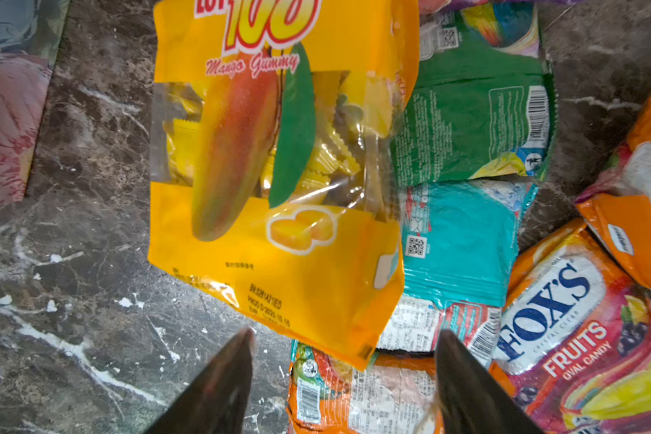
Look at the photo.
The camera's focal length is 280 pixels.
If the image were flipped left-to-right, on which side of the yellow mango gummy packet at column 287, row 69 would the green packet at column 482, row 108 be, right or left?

left

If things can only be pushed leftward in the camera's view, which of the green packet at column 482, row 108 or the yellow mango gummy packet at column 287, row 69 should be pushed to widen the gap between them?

the yellow mango gummy packet

